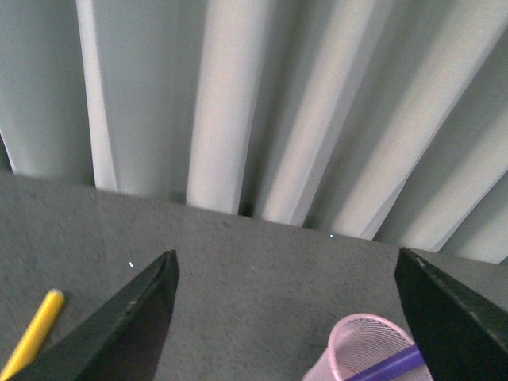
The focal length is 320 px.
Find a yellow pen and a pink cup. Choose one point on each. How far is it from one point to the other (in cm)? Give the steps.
Yellow pen: pixel (36, 337), depth: about 29.9 cm
Pink cup: pixel (361, 348), depth: about 29.9 cm
Difference across the image: about 30.9 cm
Depth difference = 29.9 - 29.9 = 0.0 cm
Total distance = sqrt(difference across the image^2 + depth difference^2) = sqrt(30.9^2 + 0.0^2) = 30.9 cm
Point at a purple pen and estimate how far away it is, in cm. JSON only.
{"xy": [390, 366], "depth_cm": 26.8}
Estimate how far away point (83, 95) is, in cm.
45.7
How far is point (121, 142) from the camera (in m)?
0.441
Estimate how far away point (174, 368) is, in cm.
31.2
